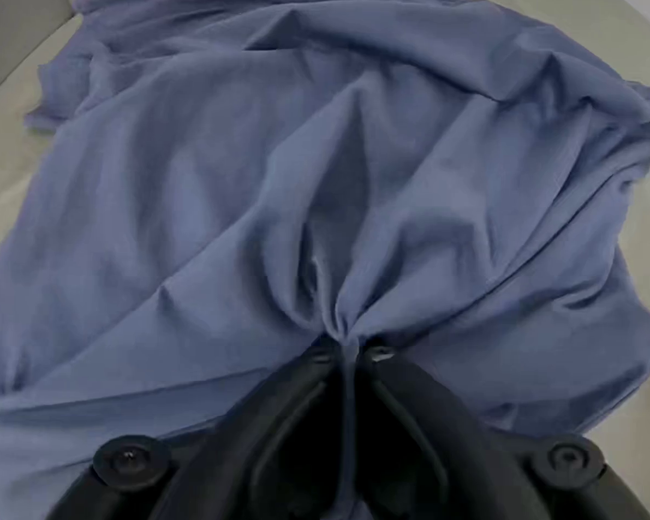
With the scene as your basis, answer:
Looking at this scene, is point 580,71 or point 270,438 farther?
point 580,71

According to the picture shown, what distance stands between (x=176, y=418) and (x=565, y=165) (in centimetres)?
22.3

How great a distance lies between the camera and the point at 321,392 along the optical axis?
0.279ft

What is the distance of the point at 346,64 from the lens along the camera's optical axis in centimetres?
13.6

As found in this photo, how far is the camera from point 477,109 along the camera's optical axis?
0.128 meters

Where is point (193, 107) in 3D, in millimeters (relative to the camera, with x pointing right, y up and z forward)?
(-67, 73, 132)

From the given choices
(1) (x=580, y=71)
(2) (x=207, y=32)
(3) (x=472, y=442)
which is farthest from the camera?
(2) (x=207, y=32)

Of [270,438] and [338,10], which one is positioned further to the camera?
[338,10]

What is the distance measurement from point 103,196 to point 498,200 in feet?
0.624

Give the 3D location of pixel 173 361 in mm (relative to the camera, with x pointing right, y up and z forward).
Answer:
(-66, -46, 123)

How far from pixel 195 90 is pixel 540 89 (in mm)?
186

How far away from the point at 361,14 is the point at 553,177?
0.126 m

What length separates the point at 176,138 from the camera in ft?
0.433

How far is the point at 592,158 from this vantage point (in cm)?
12.0

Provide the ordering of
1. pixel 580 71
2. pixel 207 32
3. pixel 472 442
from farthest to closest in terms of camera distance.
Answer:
pixel 207 32 → pixel 580 71 → pixel 472 442

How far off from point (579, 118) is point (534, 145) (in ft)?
0.126

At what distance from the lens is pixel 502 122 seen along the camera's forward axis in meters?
0.129

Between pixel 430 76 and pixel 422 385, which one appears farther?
pixel 430 76

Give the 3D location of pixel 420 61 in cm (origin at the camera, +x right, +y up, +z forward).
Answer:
(4.8, 9.9, 12.8)

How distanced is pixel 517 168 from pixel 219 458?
157 millimetres

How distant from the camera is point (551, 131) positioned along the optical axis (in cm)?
12.3

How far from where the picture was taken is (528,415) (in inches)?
5.07

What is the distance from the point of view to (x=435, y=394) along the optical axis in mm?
75
